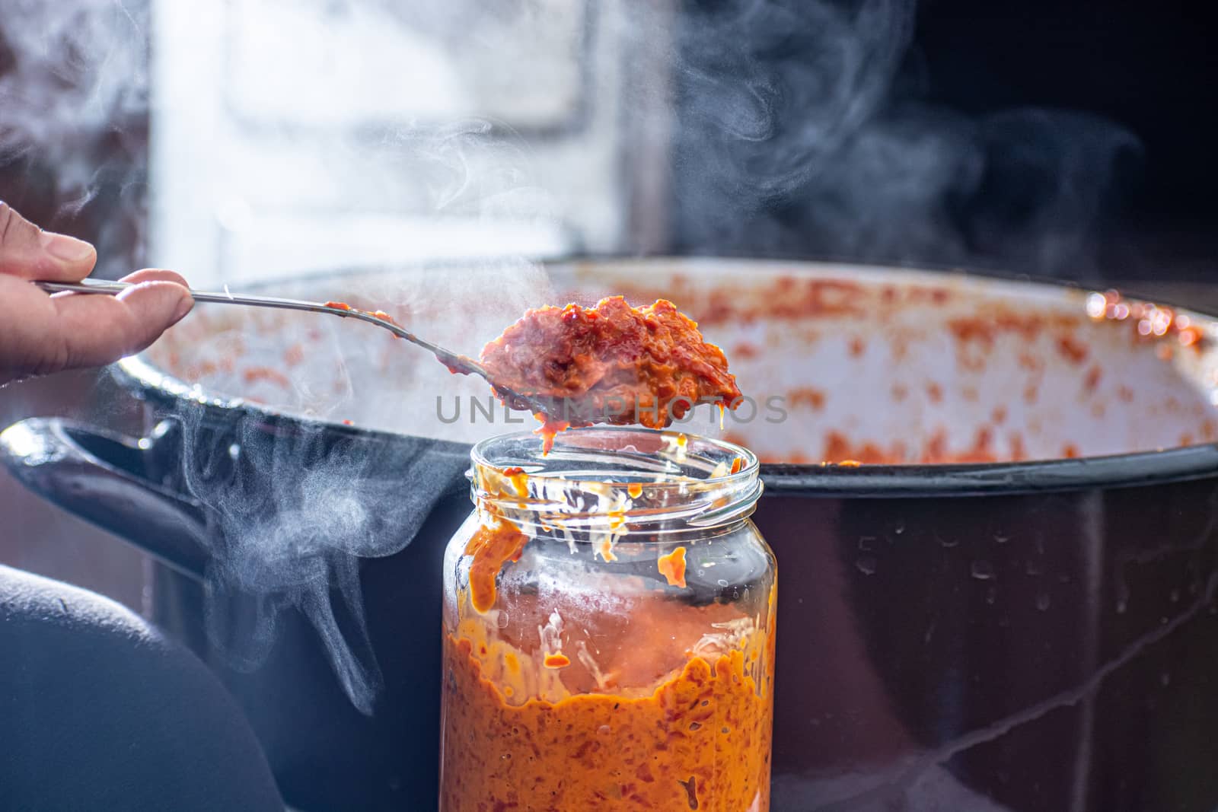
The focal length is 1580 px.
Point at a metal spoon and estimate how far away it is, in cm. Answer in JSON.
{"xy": [320, 308], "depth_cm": 41.3}
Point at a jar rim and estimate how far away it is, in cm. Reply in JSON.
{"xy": [615, 480], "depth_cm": 42.7}
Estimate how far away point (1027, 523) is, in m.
0.418
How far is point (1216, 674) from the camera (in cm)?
45.3
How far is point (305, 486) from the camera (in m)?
0.450
